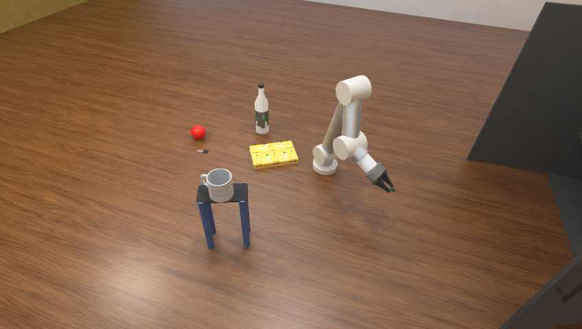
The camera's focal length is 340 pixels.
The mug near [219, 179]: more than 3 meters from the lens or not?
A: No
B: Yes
A

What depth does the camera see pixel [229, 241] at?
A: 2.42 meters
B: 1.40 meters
B

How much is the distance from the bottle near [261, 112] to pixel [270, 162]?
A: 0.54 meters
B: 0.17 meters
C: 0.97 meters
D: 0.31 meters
D

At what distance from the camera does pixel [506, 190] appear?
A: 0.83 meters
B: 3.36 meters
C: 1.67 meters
C

